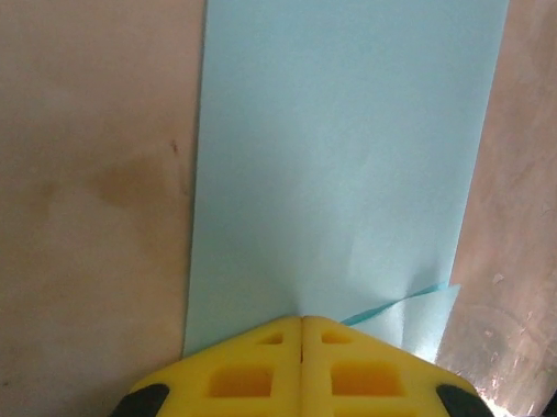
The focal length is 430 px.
In tool terms, how much left/right and up/down until the tool tip points at the paper @ (354, 30)? No need to be exact.
Answer: right 1 cm, up 6 cm
Would a 4 cm advance of the TCP along its approach vector fall short of the paper @ (354, 30)? Return a boolean.
Answer: false
